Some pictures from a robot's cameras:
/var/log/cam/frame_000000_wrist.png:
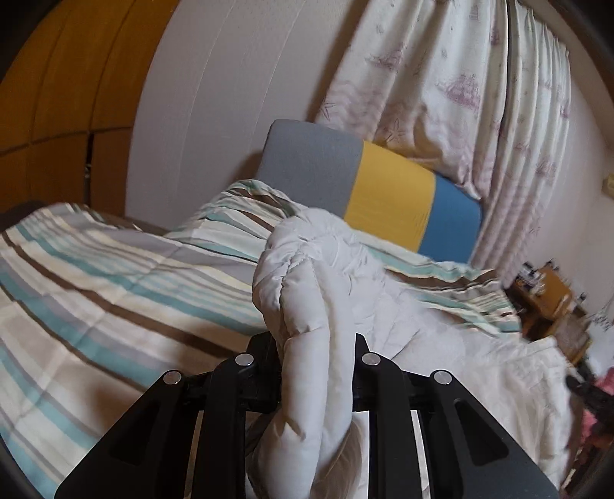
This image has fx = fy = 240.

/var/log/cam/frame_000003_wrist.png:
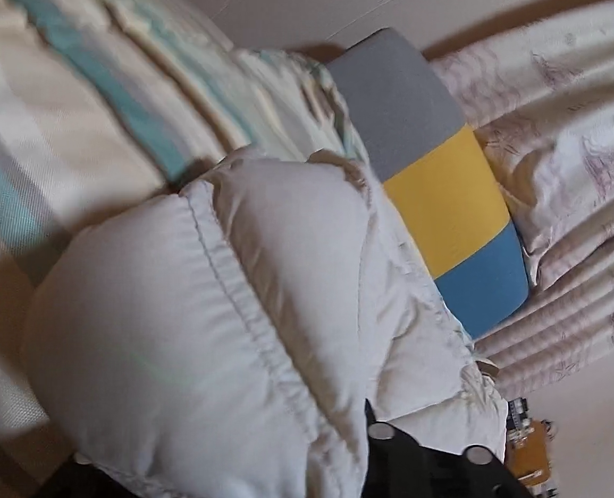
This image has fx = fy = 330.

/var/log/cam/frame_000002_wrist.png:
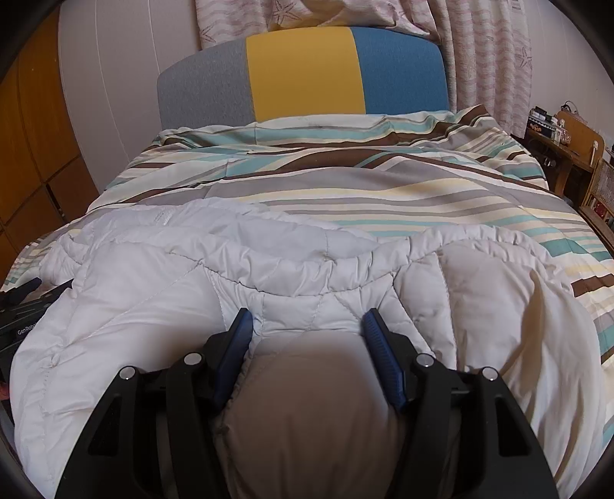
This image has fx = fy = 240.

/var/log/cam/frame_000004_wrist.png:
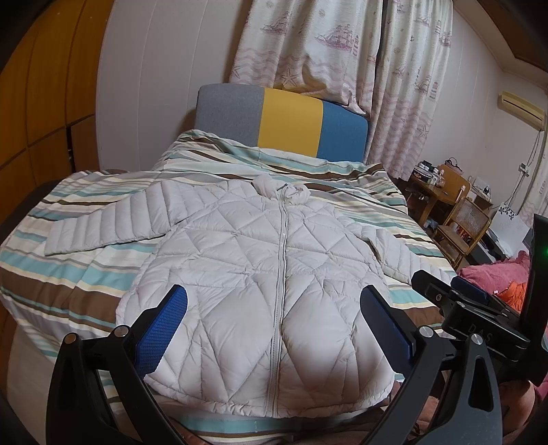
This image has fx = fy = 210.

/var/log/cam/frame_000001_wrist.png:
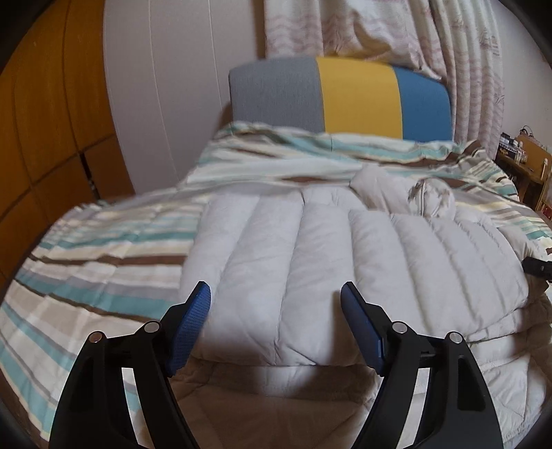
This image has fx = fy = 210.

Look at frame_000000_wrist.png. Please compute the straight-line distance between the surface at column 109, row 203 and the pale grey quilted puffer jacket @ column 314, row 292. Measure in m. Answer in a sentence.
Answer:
In the real scene, the surface at column 109, row 203 and the pale grey quilted puffer jacket @ column 314, row 292 are separated by 1.552 meters, point to point.
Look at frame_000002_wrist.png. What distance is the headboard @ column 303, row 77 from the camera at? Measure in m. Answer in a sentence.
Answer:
The z-distance from the camera to the headboard @ column 303, row 77 is 0.607 meters.
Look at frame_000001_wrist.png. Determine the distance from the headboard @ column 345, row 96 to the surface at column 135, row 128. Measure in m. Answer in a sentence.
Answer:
The segment joining the headboard @ column 345, row 96 and the surface at column 135, row 128 has a length of 1.253 meters.
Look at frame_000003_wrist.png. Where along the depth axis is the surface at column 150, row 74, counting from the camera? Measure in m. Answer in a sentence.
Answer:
The image puts the surface at column 150, row 74 at a depth of 0.205 meters.
